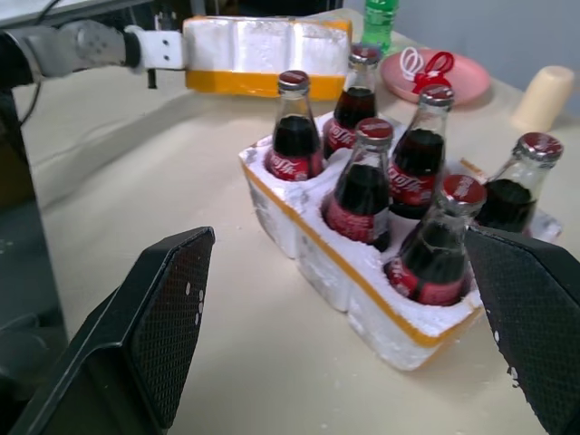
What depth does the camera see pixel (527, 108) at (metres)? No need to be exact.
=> 0.54 metres
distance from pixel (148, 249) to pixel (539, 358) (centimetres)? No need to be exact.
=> 8 centimetres
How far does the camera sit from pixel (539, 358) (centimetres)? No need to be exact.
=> 7 centimetres
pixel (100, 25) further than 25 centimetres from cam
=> yes
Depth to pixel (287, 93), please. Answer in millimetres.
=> 302 millimetres
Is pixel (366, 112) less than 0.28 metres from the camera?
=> no
